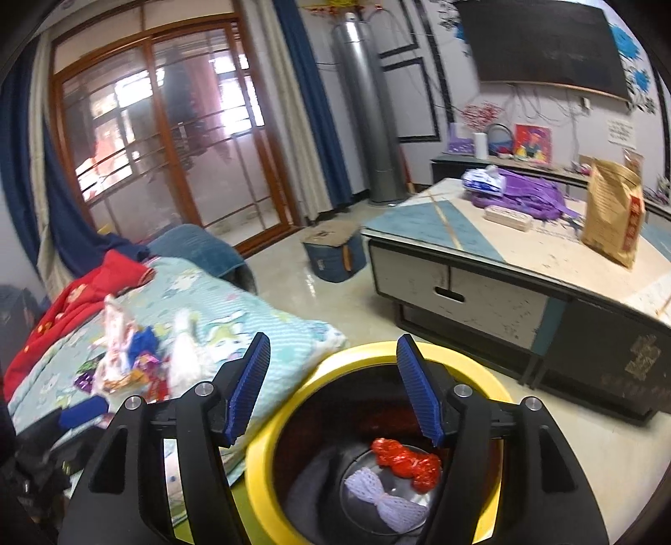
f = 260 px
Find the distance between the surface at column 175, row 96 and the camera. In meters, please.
1.34
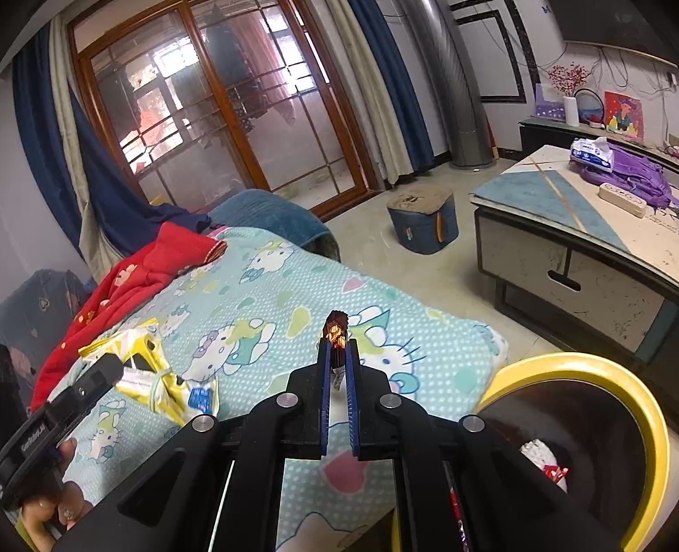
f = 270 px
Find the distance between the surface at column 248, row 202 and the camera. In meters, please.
1.21
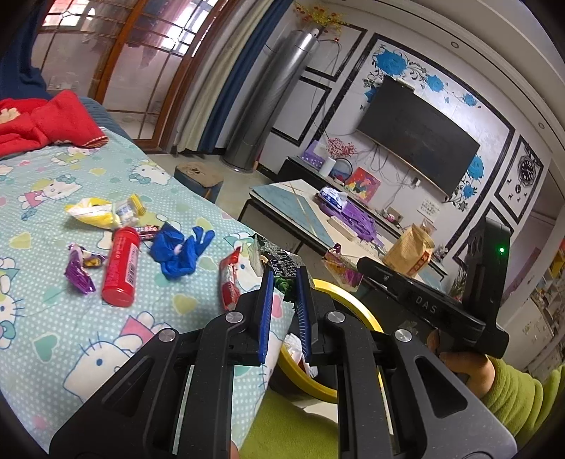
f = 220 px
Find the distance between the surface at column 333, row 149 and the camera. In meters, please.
2.20
